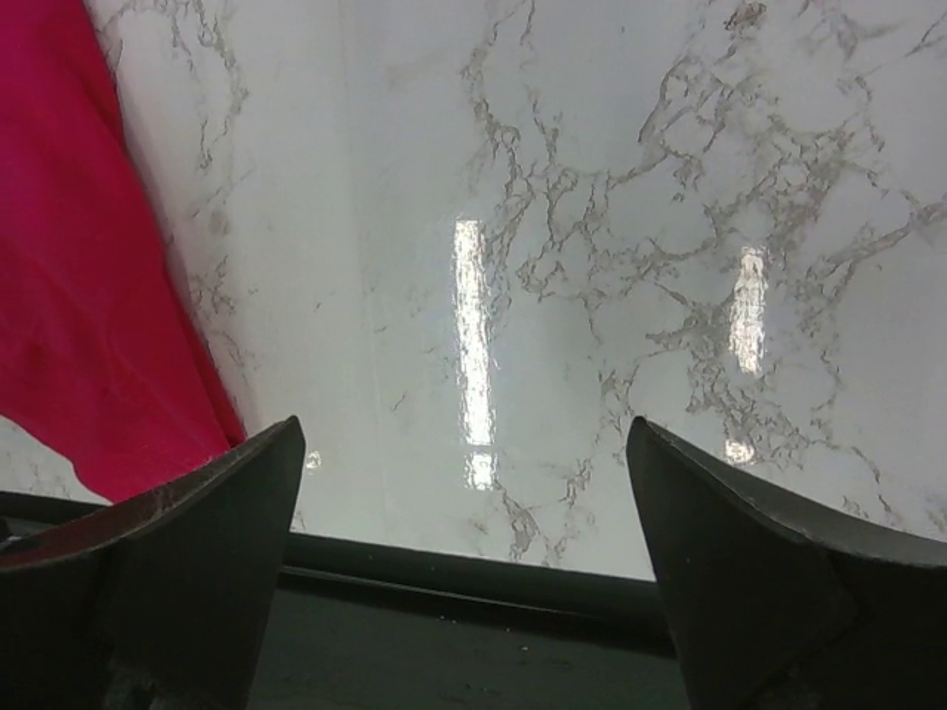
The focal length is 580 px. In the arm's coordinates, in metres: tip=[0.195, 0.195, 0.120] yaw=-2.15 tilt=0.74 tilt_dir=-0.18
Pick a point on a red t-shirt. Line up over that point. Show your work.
Red t-shirt: pixel (89, 296)
Spot straight below the gripper: (550, 356)
Error right in the picture ≈ -0.234 m
Error up in the picture ≈ 0.024 m
Picture right, in the arm's axes = (cos(yaw), sin(yaw)) = (cos(-2.15), sin(-2.15)) = (-0.547, -0.837)
Picture up, in the arm's axes = (-sin(yaw), cos(yaw)) = (0.837, -0.547)
Move = error right × picture right + error up × picture up = -0.234 × (-0.547, -0.837) + 0.024 × (0.837, -0.547) = (0.148, 0.183) m
New position = tip + move = (0.195, 0.195) + (0.148, 0.183) = (0.343, 0.378) m
Distance to move = √(0.148² + 0.183²) = 0.235 m
Lined up before moving (within 0.02 m)? 0.235 ≥ 0.02, so no
